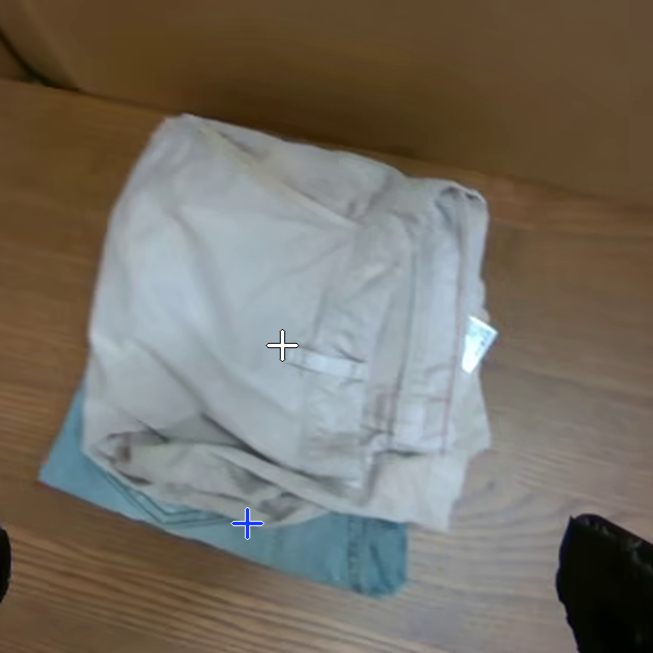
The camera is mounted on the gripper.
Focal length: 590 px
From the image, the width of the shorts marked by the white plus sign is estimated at 29.0 cm.
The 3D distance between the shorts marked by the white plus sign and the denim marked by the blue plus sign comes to 12.0 cm.
